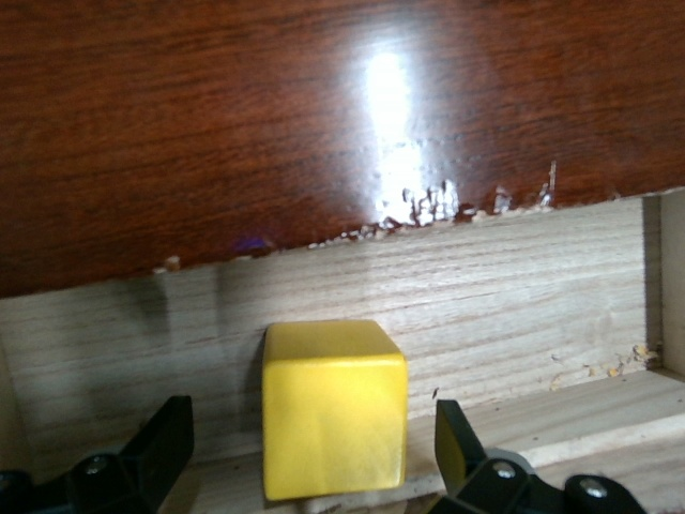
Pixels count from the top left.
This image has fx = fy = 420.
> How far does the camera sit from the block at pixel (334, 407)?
140 mm
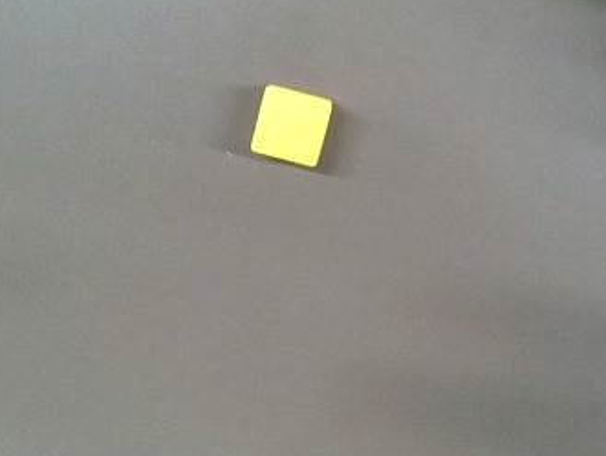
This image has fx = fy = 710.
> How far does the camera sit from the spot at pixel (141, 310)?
593 mm
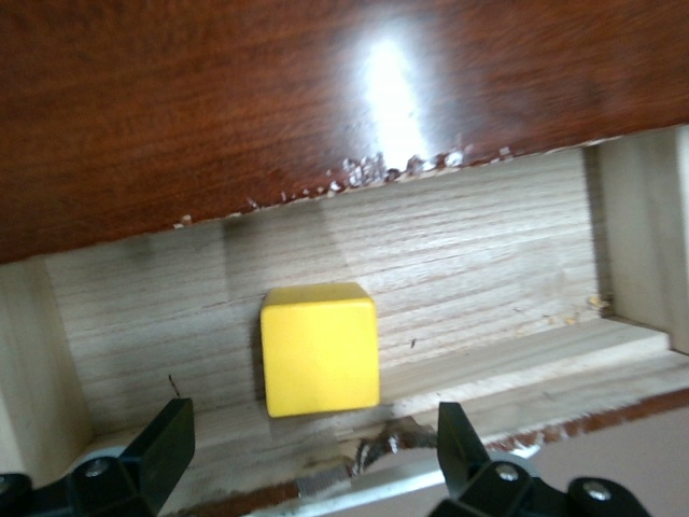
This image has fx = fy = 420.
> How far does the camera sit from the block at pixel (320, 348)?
181 mm
